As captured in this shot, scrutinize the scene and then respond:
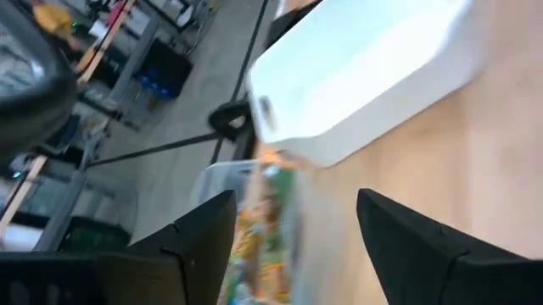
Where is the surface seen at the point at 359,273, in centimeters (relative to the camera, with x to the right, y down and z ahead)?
(7.1, 9.9, 22.8)

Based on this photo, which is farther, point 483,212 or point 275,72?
point 275,72

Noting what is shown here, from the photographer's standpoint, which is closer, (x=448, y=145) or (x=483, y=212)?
(x=483, y=212)

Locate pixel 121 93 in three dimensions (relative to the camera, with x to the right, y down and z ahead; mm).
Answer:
(-1648, -669, 2959)

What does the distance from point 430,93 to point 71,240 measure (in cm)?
264.5

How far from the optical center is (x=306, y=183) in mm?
304

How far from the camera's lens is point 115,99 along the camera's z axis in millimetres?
2947

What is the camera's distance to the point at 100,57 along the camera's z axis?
9.544 feet

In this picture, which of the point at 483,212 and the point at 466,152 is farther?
the point at 466,152

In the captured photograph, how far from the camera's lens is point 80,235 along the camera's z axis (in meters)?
2.154

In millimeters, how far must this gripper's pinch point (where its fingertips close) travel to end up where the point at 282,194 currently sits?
108

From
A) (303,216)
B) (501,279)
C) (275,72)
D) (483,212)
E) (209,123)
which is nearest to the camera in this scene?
(501,279)

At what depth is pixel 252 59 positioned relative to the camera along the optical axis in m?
2.279

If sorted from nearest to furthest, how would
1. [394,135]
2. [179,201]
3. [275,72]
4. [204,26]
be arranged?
[394,135], [275,72], [179,201], [204,26]

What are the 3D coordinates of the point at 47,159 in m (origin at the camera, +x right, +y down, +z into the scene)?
(-2.061, 0.041, 2.470)

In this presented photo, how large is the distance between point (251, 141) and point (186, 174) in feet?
6.152

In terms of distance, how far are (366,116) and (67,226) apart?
105.92 inches

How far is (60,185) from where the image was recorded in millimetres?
2531

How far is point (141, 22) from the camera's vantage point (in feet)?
11.413

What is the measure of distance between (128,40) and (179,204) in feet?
8.246

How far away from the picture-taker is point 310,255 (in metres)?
0.263

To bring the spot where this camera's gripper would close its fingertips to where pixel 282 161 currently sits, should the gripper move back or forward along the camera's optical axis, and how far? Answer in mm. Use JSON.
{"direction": "forward", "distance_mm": 108}

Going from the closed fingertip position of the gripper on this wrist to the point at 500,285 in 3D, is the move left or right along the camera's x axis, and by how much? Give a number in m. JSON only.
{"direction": "right", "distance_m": 0.028}

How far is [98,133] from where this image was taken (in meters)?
3.750

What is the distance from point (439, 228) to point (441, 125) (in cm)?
19.7

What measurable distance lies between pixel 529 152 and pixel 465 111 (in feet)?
0.180

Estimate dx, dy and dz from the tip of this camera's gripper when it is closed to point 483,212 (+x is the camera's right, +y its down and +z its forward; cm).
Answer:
(13.6, 2.1, 8.0)
